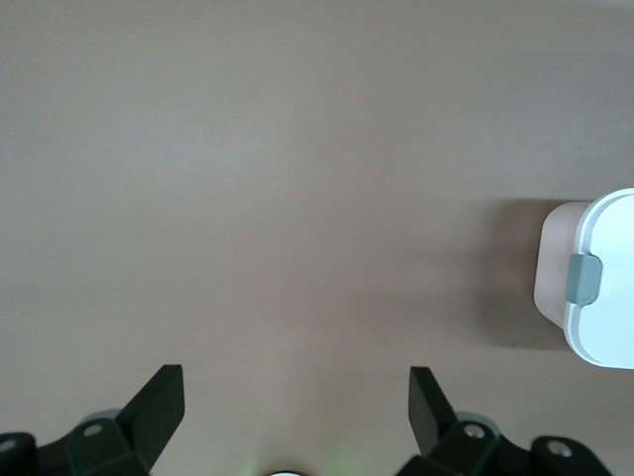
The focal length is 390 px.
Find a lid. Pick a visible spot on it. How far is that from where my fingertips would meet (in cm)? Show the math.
Where the fingertips would meet: pixel (296, 387), depth ≈ 16.4 cm
Lid: pixel (599, 287), depth ≈ 49.1 cm
Ahead = object depth − fingertip depth = 49.1 − 16.4 = 32.7 cm
Right of the fingertips ≈ 37.1 cm
Down from the fingertips ≈ -0.4 cm
Total distance = √(ahead² + right² + down²) = √(32.7² + 37.1² + (-0.4)²) = 49.5 cm
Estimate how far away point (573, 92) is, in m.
0.610
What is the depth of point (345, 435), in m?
0.694
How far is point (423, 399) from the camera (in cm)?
12.5
